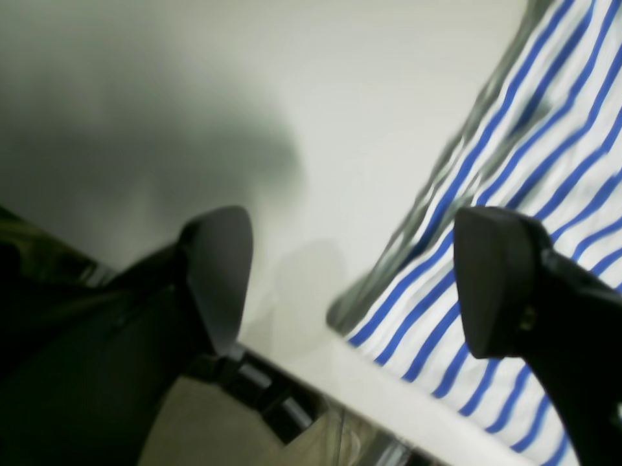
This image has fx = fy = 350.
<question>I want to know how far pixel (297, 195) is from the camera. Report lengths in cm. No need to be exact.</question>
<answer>roughly 19 centimetres</answer>
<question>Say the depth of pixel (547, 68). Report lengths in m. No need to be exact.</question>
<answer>roughly 0.18 metres</answer>
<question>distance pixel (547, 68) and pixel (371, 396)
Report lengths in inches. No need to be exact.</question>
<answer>roughly 8 inches</answer>
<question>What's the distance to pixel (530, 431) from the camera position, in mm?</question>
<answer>roughly 171 millimetres</answer>
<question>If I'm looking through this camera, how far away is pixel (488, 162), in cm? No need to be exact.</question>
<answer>roughly 18 centimetres</answer>
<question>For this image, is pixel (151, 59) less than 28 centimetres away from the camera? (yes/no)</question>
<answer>yes</answer>
